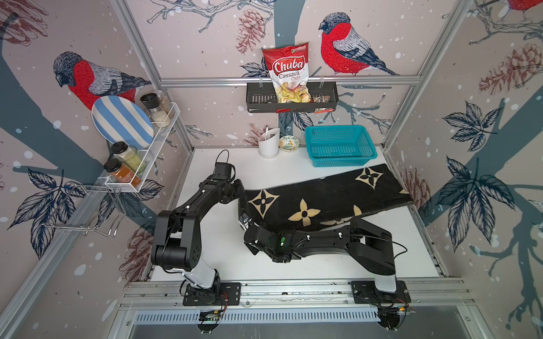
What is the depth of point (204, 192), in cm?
61.0
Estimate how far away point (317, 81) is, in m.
0.940
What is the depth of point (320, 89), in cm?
93.6
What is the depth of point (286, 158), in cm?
118.2
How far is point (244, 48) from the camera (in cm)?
87.4
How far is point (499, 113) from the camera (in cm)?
63.3
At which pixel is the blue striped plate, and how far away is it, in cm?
(117, 119), 71.5 cm
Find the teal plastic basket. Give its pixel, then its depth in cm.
(336, 145), 124.3 cm
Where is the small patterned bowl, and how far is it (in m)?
(288, 143), 1.235 m
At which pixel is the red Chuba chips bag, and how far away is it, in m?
(287, 67), 0.811 m
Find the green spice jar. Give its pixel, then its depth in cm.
(129, 156), 65.7 cm
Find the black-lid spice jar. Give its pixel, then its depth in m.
(150, 101), 0.796 m
